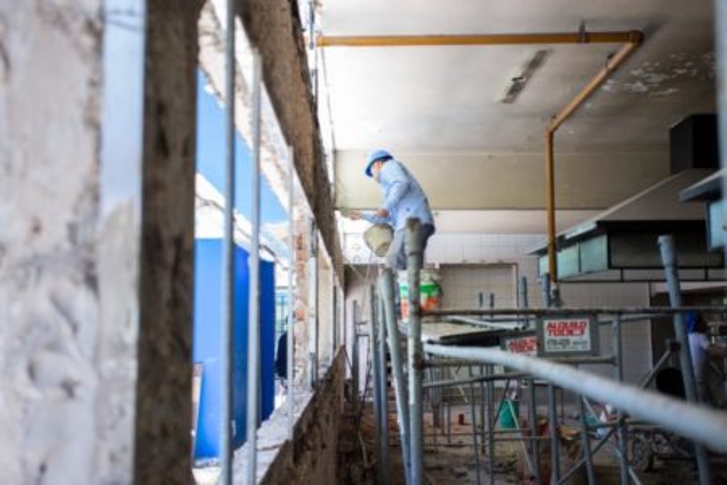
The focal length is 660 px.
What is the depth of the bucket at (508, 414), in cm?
735.9
